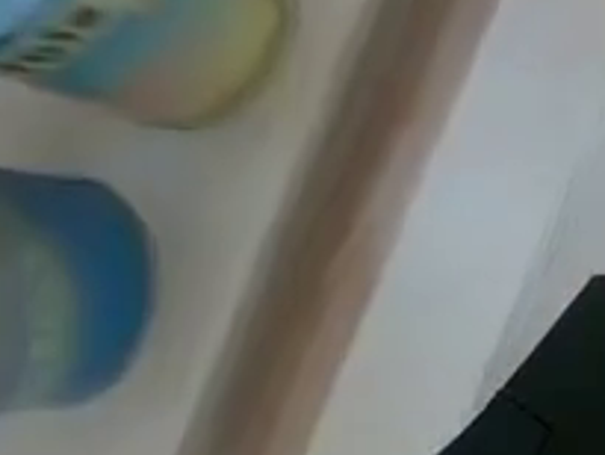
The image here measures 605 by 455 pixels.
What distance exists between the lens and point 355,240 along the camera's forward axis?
12.68 inches

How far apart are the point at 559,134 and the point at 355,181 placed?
70 mm

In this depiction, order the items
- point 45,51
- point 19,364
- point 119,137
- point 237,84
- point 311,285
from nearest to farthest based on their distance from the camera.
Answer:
point 45,51 → point 19,364 → point 237,84 → point 119,137 → point 311,285

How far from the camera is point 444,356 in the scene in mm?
310

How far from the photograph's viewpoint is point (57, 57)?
0.216 m

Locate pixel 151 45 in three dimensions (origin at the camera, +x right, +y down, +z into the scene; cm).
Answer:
(-3.3, -4.2, 23.0)

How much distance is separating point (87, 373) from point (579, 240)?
14.7 cm

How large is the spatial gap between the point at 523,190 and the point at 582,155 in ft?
0.073

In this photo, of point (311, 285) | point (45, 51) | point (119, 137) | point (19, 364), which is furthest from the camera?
point (311, 285)

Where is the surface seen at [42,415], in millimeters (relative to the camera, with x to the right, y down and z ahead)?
(-71, 52, 302)

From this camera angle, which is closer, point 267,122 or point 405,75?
point 267,122

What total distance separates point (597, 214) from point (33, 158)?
0.560ft

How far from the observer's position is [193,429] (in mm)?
290

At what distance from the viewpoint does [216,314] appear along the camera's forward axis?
0.286 m

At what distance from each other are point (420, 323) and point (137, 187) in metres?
0.096

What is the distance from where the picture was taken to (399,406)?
314 mm

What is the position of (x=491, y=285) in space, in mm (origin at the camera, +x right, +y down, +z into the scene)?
(60, 19, 305)

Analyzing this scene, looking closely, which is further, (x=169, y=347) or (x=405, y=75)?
(x=405, y=75)

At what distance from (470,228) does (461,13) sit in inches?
2.84

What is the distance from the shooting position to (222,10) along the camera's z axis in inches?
9.65

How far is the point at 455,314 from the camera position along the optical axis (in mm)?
309

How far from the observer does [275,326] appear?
1.084ft

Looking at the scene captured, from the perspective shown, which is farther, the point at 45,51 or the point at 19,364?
the point at 19,364
